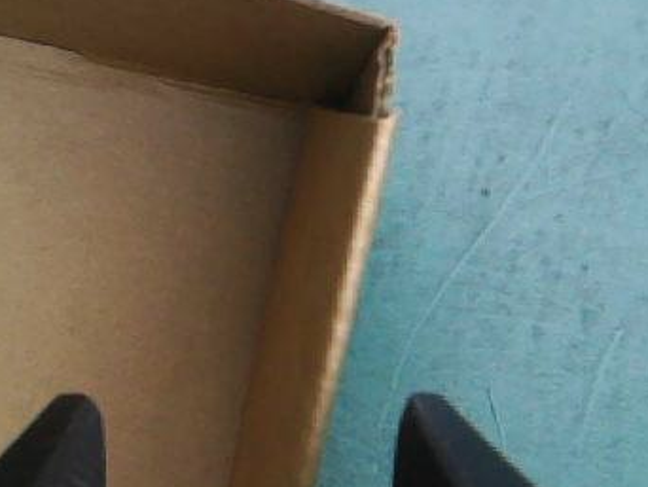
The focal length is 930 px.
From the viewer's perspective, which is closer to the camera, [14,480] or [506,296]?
[14,480]

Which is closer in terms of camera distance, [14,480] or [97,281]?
[14,480]

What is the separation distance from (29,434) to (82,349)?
0.130 m

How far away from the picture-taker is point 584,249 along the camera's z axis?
9.63 inches

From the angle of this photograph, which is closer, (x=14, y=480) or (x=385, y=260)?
(x=14, y=480)

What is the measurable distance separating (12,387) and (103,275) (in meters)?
0.036

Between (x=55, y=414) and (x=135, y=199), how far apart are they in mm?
125

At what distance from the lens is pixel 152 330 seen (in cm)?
23.1

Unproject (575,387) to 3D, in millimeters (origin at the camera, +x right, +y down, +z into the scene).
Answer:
(63, 36, 246)

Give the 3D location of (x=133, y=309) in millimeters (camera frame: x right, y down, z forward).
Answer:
(-47, 17, 230)

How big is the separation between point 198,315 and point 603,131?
0.112 m

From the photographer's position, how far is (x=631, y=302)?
246 millimetres

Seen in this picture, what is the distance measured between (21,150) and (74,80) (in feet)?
0.072

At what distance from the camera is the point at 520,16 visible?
242 mm

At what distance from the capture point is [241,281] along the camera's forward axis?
23.2cm

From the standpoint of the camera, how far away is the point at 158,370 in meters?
0.231

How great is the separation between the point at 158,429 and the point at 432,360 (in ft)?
0.235

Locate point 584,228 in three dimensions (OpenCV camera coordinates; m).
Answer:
(0.065, -0.004, 0.244)

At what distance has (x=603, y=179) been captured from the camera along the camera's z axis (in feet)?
0.802

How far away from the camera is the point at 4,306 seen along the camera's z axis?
0.746 ft

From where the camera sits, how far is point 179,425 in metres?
0.233
